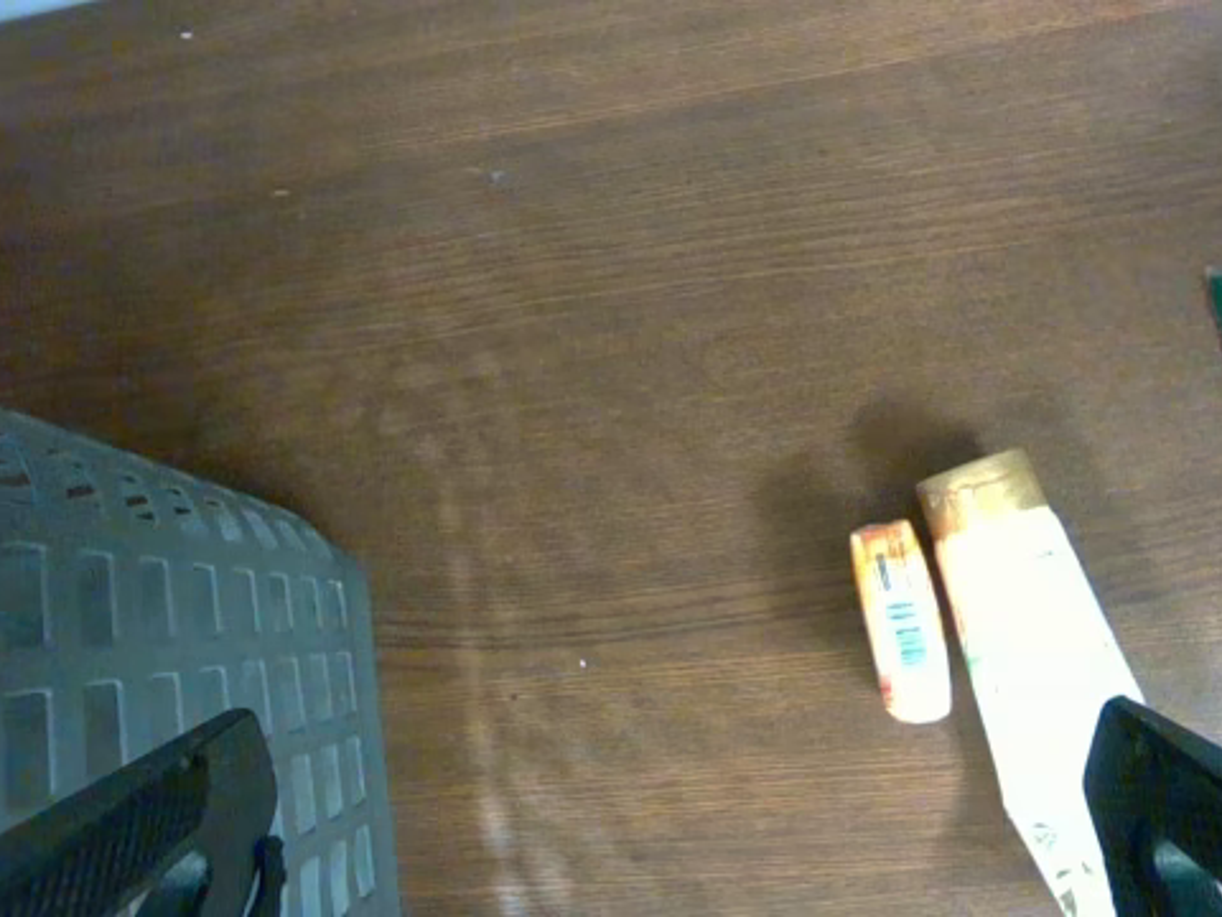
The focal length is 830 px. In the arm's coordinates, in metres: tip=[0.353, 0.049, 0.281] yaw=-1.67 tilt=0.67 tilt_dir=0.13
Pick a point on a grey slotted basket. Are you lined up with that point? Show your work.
Grey slotted basket: pixel (108, 599)
Where the gripper would land, going straight down: (792, 655)
Gap right in the picture ≈ -0.178 m
Gap up in the picture ≈ 0.018 m
Picture right, in the arm's axes = (cos(yaw), sin(yaw)) = (cos(-1.67), sin(-1.67)) = (-0.099, -0.995)
Picture up, in the arm's axes = (-sin(yaw), cos(yaw)) = (0.995, -0.099)
Move = gap right × picture right + gap up × picture up = -0.178 × (-0.099, -0.995) + 0.018 × (0.995, -0.099) = (0.036, 0.175) m
Goal = tip + move = (0.353, 0.049) + (0.036, 0.175) = (0.389, 0.224) m
Length of the move = √(0.036² + 0.175²) = 0.179 m
Lined up (within 0.02 m)? 0.179 ≥ 0.02, so no
